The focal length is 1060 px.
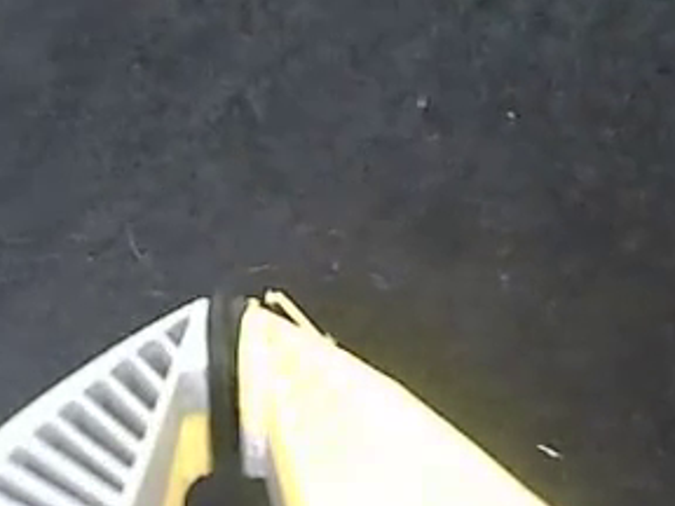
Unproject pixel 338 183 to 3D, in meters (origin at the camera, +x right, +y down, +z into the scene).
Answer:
(0.000, -0.010, 0.160)

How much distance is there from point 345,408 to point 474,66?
0.231 feet

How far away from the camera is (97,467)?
10.1 cm

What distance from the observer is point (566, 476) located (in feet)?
0.550

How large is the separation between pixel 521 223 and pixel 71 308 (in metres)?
0.069

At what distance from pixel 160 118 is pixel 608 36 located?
73mm

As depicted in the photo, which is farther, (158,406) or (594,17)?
(594,17)

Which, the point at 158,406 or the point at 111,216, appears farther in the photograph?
the point at 111,216

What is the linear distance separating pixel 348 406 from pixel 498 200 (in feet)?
0.197

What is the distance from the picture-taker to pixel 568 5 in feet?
0.555

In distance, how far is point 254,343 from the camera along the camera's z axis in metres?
0.131

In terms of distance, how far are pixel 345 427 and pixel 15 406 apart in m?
0.058

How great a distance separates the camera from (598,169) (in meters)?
0.170

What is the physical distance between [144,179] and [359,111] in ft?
0.112

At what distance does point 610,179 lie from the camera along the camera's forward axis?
17.0 cm

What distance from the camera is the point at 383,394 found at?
11.8cm

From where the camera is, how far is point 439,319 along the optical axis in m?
0.163

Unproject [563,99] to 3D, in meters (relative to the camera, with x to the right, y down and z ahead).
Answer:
(0.036, -0.024, 0.169)

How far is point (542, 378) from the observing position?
0.548ft

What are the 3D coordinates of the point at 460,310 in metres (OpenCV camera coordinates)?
(0.019, 0.009, 0.164)

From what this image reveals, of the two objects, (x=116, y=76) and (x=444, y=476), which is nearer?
(x=444, y=476)
